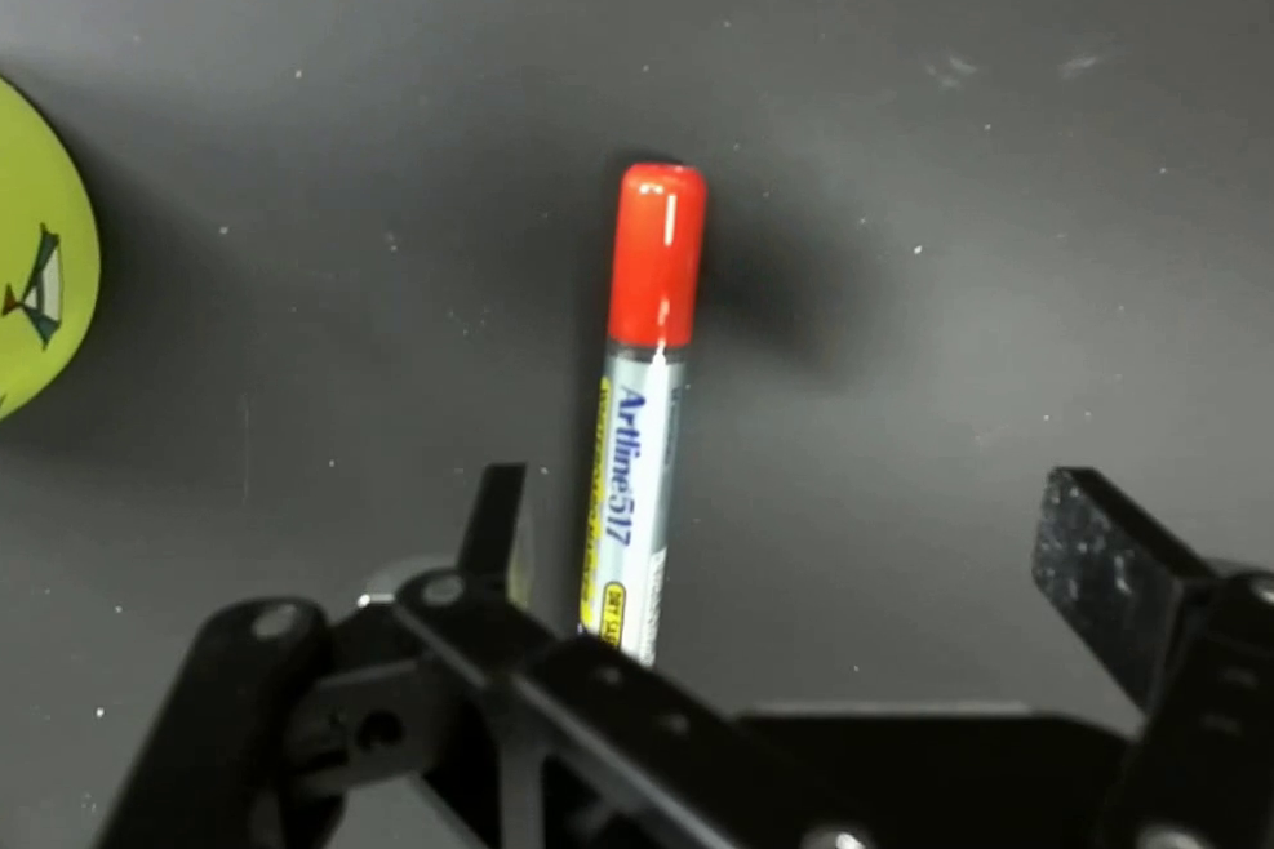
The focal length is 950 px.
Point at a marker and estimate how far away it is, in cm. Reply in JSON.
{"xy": [662, 189], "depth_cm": 18.9}
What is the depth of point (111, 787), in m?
0.245
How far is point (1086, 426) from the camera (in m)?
0.231
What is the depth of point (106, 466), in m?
0.216
